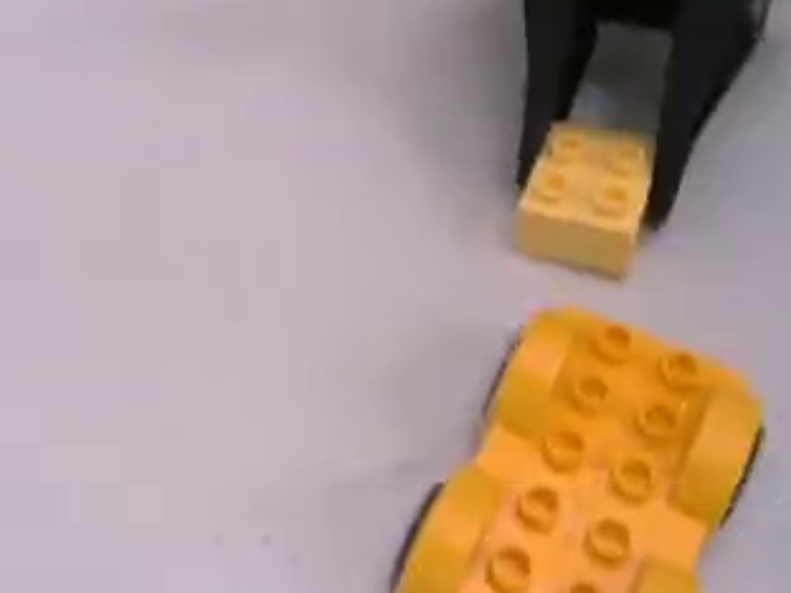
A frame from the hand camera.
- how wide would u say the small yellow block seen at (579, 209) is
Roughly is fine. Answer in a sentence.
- Side to side, the width of the small yellow block seen at (579, 209) is about 32 mm.
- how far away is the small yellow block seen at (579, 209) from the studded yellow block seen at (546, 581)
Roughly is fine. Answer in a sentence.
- A straight line from the studded yellow block seen at (546, 581) to the small yellow block seen at (579, 209) would be 107 mm long.
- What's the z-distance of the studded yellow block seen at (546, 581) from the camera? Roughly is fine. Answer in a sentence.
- Looking through the camera, the studded yellow block seen at (546, 581) is about 206 mm away.
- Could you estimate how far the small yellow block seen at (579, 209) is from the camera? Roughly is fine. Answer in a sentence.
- The z-distance from the camera to the small yellow block seen at (579, 209) is 272 mm.
